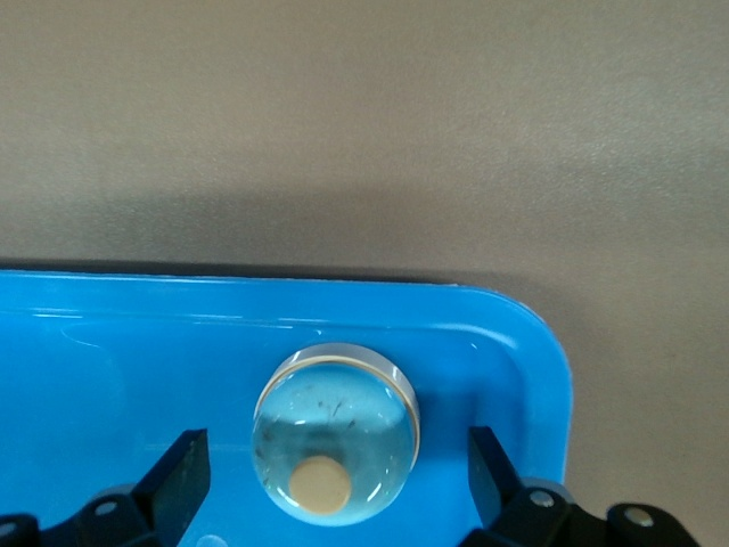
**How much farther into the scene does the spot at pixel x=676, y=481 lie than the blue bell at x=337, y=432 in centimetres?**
3.2 centimeters

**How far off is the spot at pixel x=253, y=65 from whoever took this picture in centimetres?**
15.8 centimeters

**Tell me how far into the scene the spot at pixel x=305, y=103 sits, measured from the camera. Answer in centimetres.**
15.8 centimeters

